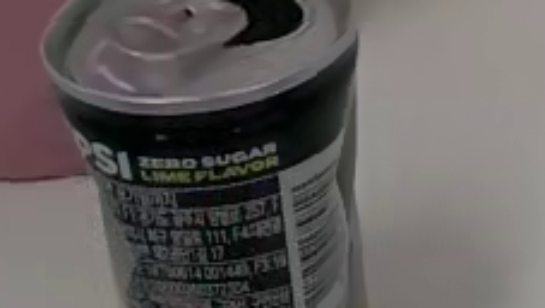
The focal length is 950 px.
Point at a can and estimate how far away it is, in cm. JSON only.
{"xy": [217, 128], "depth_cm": 13.8}
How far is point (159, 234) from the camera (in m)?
0.15
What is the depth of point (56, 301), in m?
0.25
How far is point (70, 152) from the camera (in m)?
0.29
